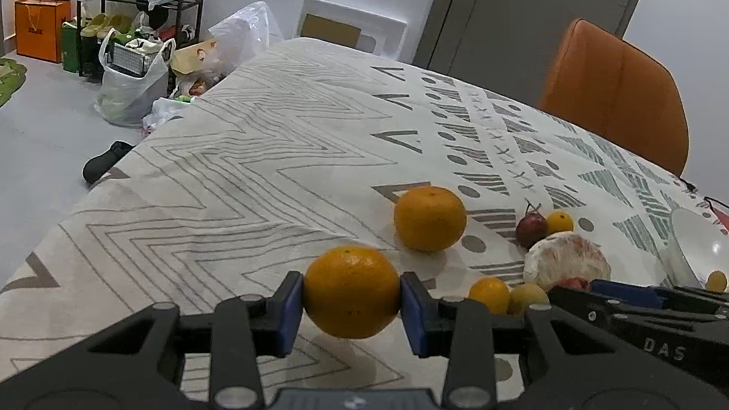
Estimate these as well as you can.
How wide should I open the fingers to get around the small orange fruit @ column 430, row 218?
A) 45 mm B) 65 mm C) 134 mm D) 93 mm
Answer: A
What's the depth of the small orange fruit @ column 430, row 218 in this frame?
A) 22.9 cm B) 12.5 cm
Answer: A
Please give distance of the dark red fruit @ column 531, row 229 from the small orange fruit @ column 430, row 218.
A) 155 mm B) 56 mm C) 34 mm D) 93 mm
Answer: D
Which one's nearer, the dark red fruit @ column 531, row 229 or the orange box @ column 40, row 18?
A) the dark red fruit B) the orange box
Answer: A
